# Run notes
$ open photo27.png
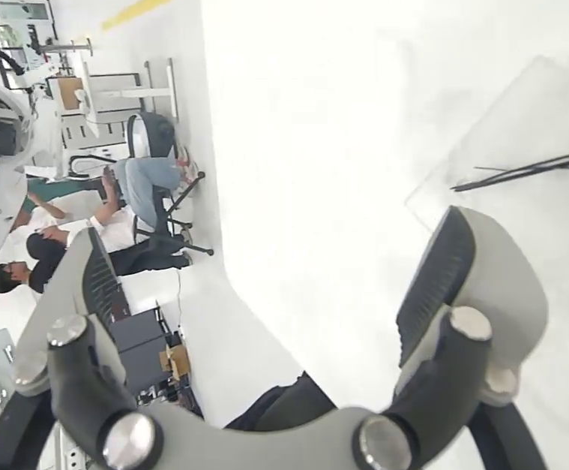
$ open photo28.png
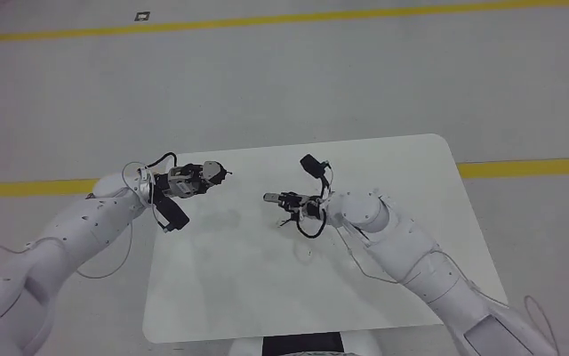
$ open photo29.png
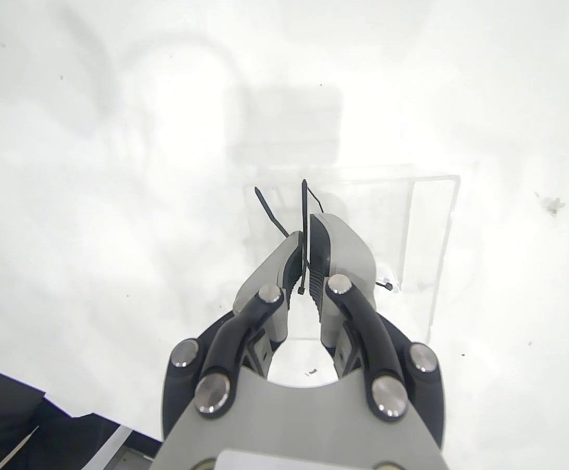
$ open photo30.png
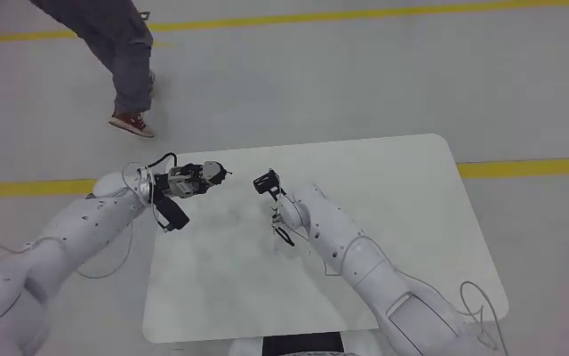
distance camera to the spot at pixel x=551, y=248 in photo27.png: 7.0 inches
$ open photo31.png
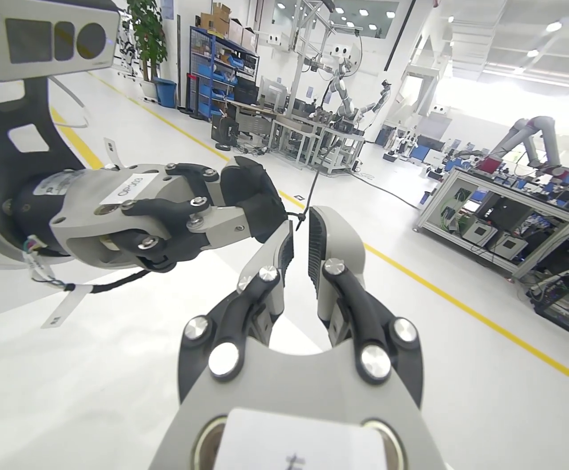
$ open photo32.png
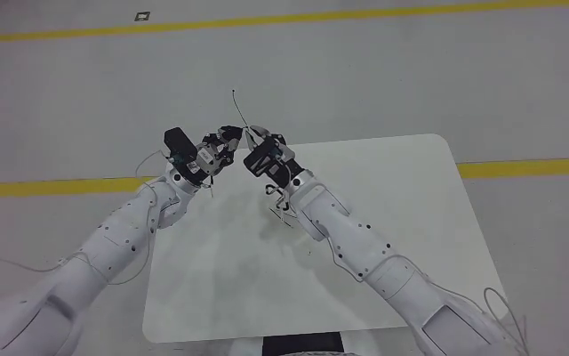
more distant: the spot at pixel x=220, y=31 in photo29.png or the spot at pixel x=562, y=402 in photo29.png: the spot at pixel x=562, y=402 in photo29.png
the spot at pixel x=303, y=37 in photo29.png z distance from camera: 4.6 inches
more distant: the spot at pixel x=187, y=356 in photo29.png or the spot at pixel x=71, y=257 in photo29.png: the spot at pixel x=71, y=257 in photo29.png
